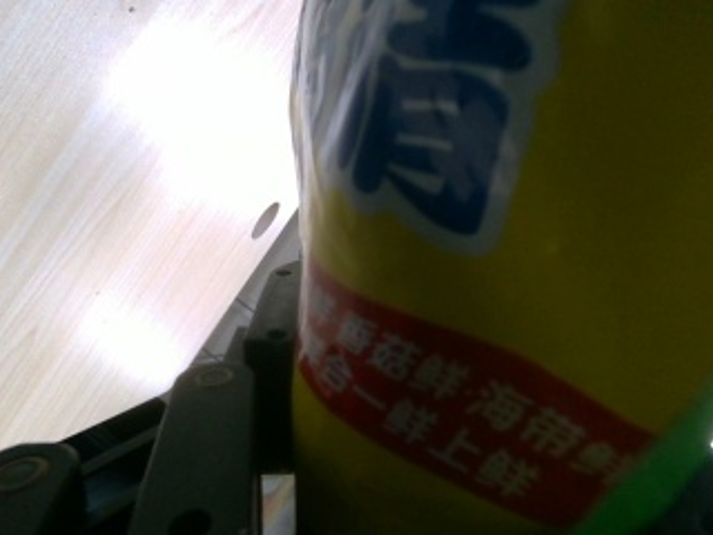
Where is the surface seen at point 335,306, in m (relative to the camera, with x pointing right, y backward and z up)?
(-0.003, -0.062, -0.005)

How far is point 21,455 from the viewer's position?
2.45 inches

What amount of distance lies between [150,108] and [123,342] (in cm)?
23.9

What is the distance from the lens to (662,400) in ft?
0.171

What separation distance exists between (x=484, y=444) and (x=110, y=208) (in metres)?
0.275

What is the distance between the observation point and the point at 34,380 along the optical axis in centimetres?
32.1

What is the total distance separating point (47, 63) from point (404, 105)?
0.622 feet

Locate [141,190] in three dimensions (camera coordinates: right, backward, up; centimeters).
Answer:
(-13.1, -29.0, 4.7)

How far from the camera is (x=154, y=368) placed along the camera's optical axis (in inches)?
20.83

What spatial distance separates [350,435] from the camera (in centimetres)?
6.3

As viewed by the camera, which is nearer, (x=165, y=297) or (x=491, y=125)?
(x=491, y=125)

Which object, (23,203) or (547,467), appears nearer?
(547,467)

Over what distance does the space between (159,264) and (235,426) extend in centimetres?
34.0

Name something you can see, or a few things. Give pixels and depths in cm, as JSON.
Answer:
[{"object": "bag", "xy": [558, 257], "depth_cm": 5.0}]

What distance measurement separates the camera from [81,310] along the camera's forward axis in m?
0.316

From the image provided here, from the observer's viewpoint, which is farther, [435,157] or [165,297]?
[165,297]

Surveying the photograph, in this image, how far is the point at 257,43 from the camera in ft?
0.998

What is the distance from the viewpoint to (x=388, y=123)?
0.174 ft
